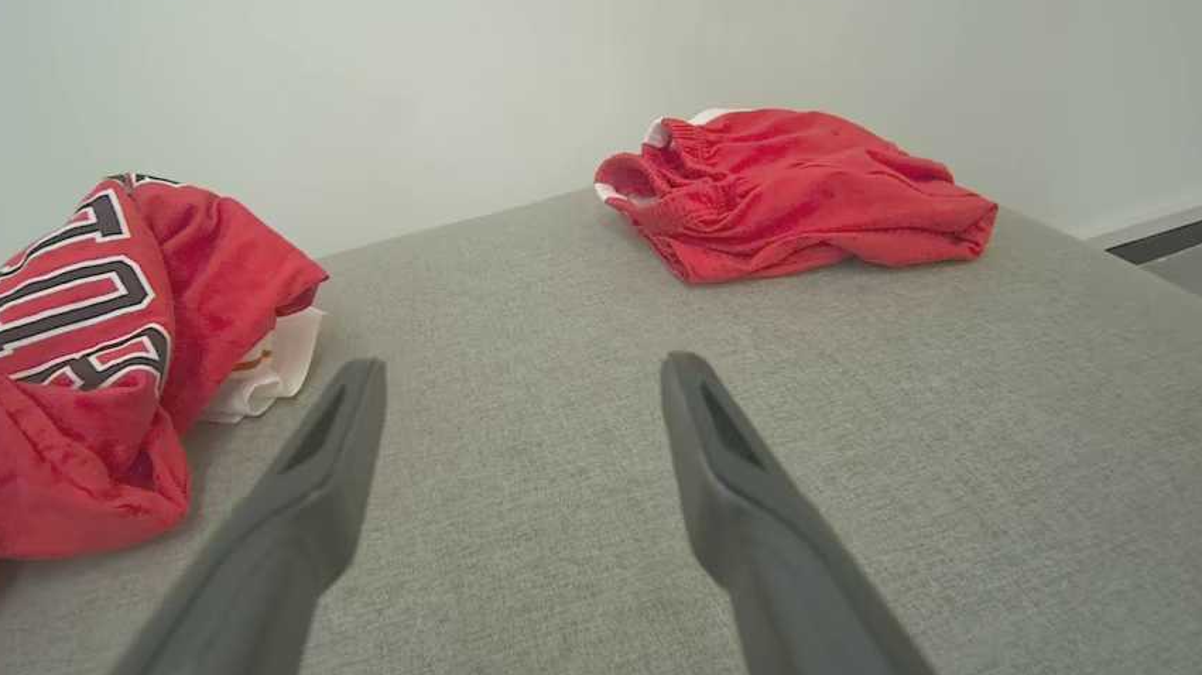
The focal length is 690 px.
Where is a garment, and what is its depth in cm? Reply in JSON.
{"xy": [764, 194], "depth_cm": 31.6}
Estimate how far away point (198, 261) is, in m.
0.29
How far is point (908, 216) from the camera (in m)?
0.31
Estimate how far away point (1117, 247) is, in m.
0.78
